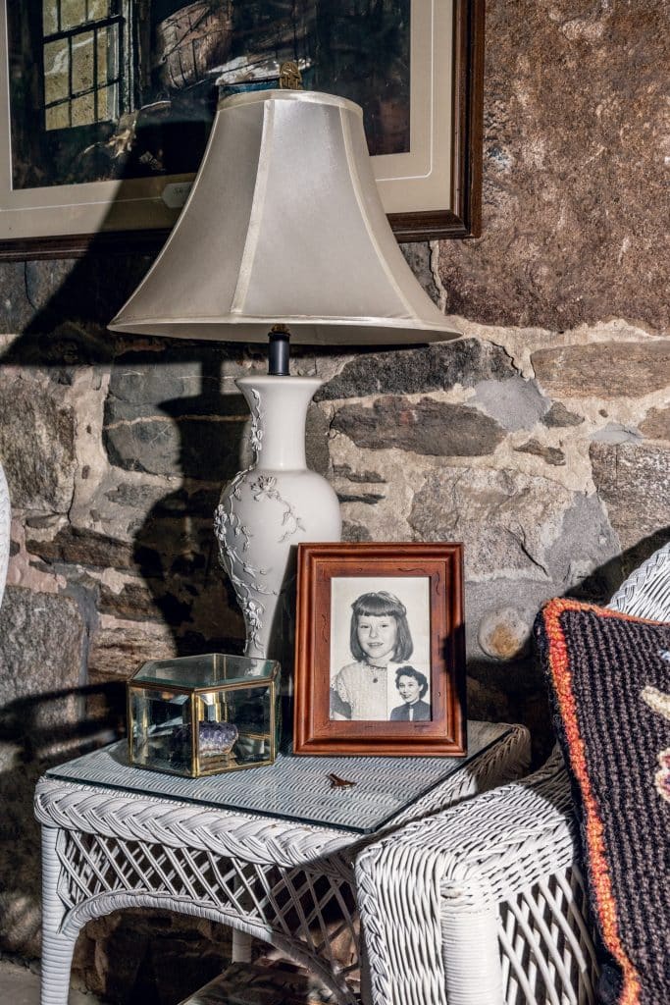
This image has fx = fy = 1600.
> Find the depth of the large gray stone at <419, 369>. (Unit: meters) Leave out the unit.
2.08
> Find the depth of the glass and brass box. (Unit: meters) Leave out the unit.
1.72
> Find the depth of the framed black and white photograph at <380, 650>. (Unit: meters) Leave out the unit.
1.80
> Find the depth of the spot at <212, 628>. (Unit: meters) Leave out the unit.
2.25
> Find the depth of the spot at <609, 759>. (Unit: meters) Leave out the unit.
1.50
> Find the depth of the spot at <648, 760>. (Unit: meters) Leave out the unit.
1.49
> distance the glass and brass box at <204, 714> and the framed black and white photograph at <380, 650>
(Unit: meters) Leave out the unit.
0.22
